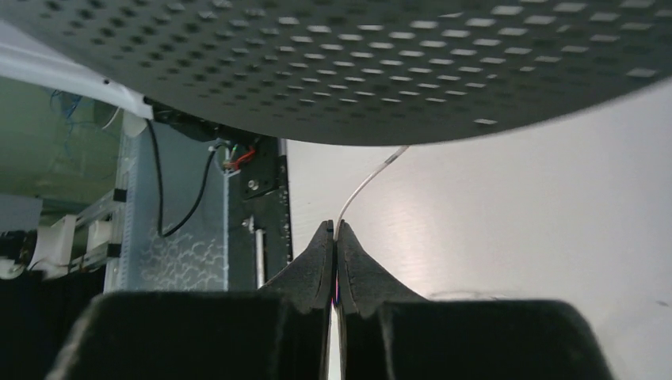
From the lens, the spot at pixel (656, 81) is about 6.5 cm away.
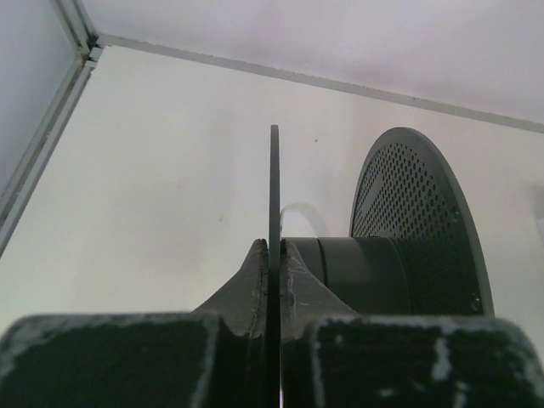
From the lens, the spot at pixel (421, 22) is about 48.7 cm away.
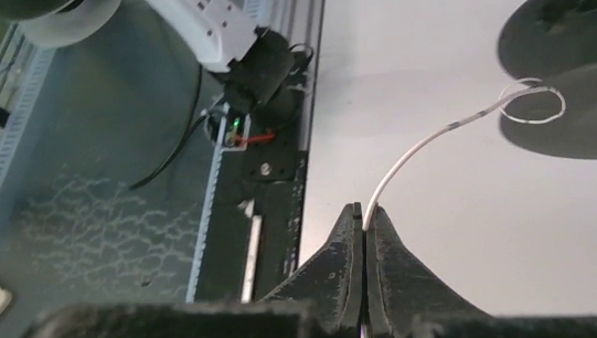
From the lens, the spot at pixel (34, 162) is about 76.1 cm away.
